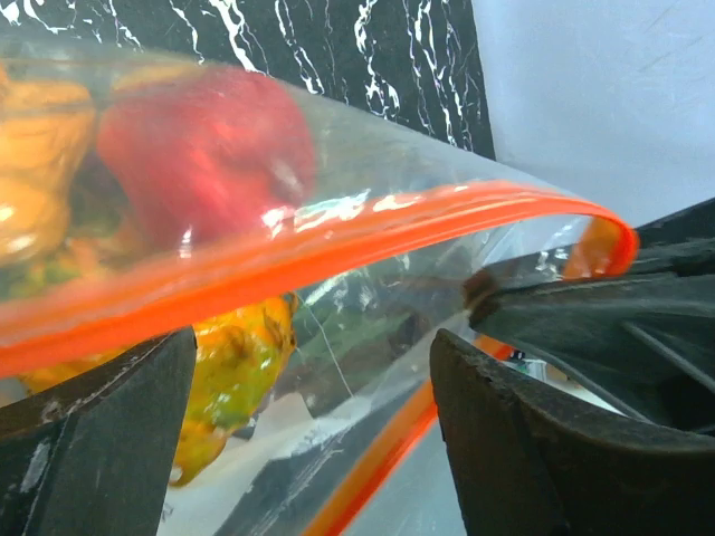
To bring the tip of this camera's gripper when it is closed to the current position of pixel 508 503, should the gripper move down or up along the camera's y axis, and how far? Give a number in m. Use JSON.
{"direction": "down", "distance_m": 0.021}

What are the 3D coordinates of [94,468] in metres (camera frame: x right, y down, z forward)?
(-0.046, 0.035, 0.080)

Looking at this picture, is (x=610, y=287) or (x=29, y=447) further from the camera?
(x=610, y=287)

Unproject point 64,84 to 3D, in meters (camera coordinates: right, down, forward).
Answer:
(-0.162, -0.102, 0.252)

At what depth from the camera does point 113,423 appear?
0.087 m

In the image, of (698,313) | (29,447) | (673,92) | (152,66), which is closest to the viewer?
(29,447)

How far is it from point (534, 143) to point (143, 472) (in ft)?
2.396

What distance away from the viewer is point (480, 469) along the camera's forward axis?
101 millimetres

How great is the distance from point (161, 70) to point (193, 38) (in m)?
0.040

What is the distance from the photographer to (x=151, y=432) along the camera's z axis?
0.107m

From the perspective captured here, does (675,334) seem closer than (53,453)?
No

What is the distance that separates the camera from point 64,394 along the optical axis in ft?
0.276

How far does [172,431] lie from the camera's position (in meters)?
0.122

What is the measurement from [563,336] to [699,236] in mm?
40

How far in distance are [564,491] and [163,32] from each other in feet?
1.125

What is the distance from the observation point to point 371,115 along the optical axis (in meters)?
0.475

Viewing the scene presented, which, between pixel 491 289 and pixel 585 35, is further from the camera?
pixel 585 35

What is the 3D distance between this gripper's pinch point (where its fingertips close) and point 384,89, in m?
0.412

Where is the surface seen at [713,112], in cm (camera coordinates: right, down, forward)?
(41.0, -18.0, 59.2)

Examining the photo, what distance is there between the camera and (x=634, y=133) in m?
0.650

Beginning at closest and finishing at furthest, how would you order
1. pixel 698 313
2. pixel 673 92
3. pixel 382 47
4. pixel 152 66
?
pixel 698 313 → pixel 152 66 → pixel 382 47 → pixel 673 92

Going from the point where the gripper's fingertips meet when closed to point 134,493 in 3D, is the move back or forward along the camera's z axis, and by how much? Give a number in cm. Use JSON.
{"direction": "back", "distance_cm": 5.1}

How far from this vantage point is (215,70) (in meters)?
0.339

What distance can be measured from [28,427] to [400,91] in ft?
1.690

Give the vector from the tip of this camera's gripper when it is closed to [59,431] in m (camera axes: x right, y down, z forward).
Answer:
(-0.030, 0.005, -0.080)

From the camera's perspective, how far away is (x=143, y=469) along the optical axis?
0.102 m

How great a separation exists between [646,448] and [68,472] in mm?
78
